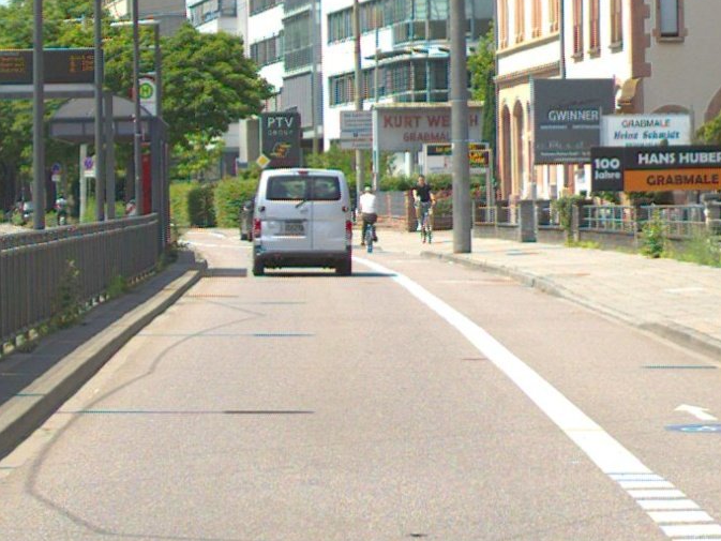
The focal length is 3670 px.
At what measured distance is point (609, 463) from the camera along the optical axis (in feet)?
65.3

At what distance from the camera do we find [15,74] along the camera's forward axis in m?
49.1

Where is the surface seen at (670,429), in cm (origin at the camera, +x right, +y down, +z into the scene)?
(192, 98, 2282)

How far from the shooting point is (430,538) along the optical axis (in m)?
15.0

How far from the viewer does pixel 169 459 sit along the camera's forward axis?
65.7 ft

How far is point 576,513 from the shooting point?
16.1 m

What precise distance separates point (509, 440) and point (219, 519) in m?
5.67

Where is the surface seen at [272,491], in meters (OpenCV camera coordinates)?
(-0.42, 1.05, 17.67)

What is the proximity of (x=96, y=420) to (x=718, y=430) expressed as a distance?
3.90m

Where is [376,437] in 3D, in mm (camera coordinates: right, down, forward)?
(97, 989, 21878)

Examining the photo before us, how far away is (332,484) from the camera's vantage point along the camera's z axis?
59.7 feet

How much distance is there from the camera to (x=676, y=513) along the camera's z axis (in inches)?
631

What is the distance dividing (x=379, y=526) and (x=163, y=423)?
7652mm

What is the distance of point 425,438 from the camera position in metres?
22.0

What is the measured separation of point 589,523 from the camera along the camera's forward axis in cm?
1577

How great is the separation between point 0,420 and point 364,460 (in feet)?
8.12

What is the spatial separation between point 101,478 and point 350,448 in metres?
2.95
